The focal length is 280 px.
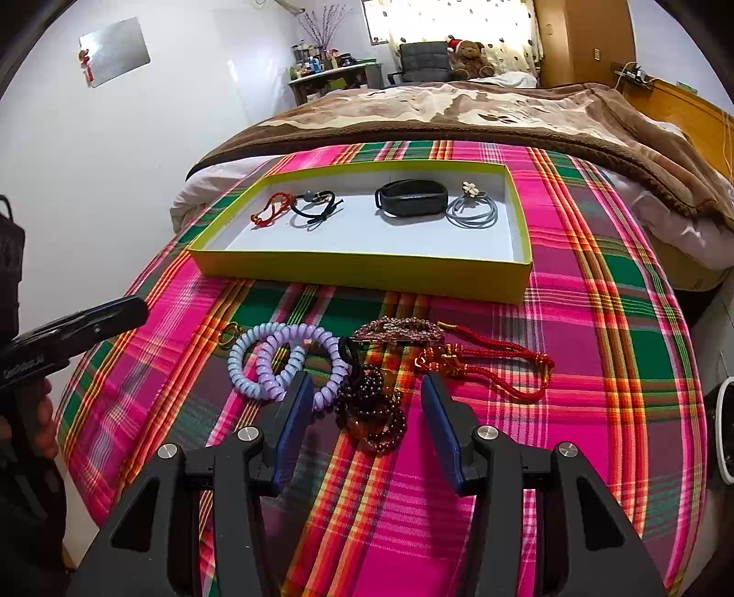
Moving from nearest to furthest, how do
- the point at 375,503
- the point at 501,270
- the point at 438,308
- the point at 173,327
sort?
the point at 375,503 → the point at 501,270 → the point at 438,308 → the point at 173,327

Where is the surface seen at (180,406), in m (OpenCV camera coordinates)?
(-0.125, 0.067, 0.154)

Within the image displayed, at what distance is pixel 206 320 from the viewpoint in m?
0.205

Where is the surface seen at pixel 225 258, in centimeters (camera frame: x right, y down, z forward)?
(-11.5, -4.0, 21.0)

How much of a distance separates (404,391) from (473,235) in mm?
137

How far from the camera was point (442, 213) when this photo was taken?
0.231 m

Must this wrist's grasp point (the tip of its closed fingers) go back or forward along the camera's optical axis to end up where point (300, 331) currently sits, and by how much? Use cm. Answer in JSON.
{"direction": "forward", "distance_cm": 3.2}

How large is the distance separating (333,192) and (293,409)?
262mm

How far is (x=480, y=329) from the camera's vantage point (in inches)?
6.06

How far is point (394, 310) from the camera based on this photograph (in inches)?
6.91

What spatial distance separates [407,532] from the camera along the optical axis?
3.61 inches

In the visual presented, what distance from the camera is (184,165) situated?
4.082ft

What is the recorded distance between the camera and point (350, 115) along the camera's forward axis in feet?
2.664

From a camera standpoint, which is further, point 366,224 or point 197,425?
point 366,224

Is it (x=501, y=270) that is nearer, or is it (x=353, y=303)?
(x=501, y=270)

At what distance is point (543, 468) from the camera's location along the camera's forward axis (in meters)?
0.062

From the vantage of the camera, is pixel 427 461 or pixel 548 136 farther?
pixel 548 136

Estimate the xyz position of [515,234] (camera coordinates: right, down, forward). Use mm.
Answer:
(110, -53, 181)

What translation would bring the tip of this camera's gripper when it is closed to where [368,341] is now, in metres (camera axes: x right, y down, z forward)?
(0.001, -0.017, 0.033)

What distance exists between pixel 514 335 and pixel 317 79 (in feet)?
9.102

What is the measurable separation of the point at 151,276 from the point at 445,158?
0.408m

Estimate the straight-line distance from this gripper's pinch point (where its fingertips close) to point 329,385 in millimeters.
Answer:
25

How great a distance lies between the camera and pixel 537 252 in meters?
0.183

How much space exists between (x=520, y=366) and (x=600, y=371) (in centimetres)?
5.4

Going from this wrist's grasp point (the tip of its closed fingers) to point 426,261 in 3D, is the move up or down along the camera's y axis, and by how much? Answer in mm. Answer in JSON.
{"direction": "up", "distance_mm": 62}

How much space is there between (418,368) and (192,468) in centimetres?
11.5

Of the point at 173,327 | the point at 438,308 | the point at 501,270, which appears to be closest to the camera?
the point at 501,270
